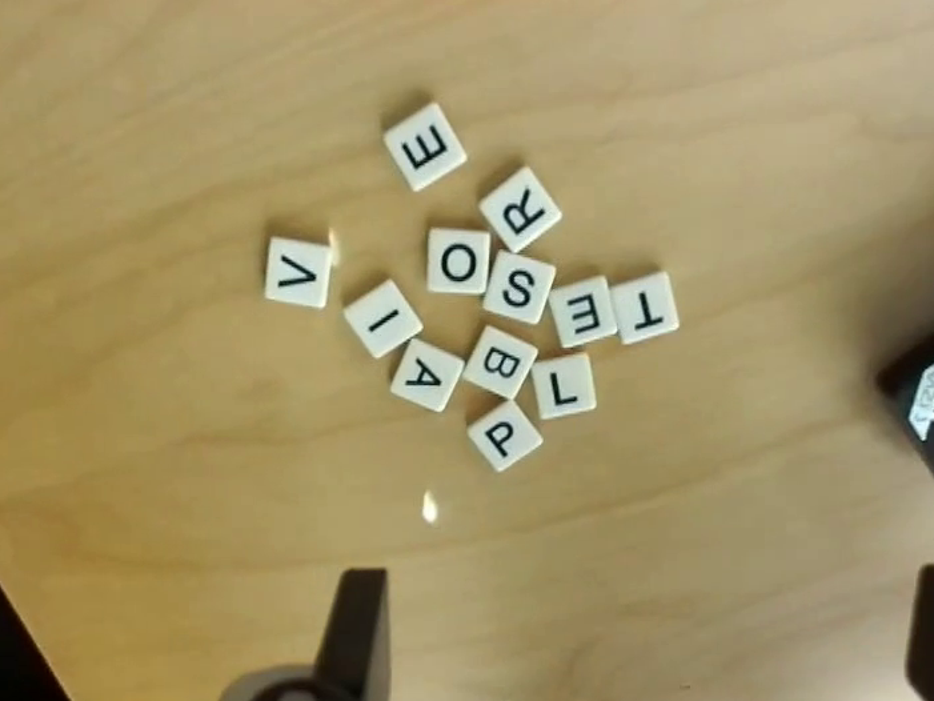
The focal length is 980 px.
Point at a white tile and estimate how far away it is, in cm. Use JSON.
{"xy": [522, 212], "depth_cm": 29.3}
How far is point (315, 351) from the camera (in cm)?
31.1
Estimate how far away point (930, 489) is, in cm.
33.9
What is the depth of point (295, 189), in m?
0.29
